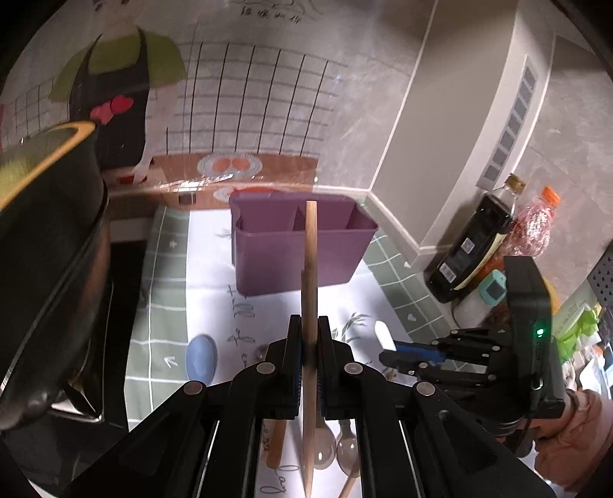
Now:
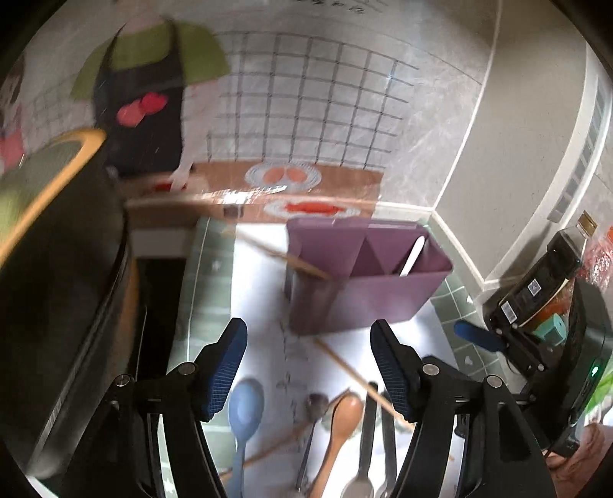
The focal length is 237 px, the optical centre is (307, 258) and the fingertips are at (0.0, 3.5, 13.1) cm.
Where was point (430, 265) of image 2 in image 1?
[360, 229]
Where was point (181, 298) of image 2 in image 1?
[143, 273]
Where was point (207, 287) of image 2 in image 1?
[166, 262]
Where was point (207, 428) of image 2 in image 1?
[168, 380]
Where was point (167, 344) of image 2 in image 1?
[132, 312]
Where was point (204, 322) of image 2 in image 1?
[163, 289]
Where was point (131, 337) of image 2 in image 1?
[101, 293]
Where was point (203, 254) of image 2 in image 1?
[162, 235]
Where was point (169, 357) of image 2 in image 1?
[134, 319]
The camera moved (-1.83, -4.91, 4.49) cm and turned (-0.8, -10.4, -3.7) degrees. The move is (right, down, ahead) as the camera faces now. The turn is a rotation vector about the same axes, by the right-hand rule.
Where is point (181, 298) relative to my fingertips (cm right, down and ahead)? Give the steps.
Match in image 1: (143, 273)
Lens distortion: too large to triangulate
Estimated depth ≈ 26.0 cm
Right of the camera ≈ -15.6 cm
Down from the camera ≈ 4.9 cm
Offset = (right, down, depth) - fingertips = (-15.6, 4.9, 26.0) - (0.0, 3.5, 13.1) = (-15.6, 1.4, 12.9) cm
Is that point where the fingertips would close? no
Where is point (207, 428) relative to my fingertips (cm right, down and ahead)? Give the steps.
Match in image 1: (168, 380)
Lens distortion: too large to triangulate
Estimated depth ≈ 17.0 cm
Right of the camera ≈ -9.7 cm
Down from the camera ≈ 16.5 cm
Offset = (right, down, depth) - fingertips = (-9.7, 16.5, 17.0) - (0.0, 3.5, 13.1) = (-9.7, 13.0, 3.9) cm
Is that point where the fingertips would close? no
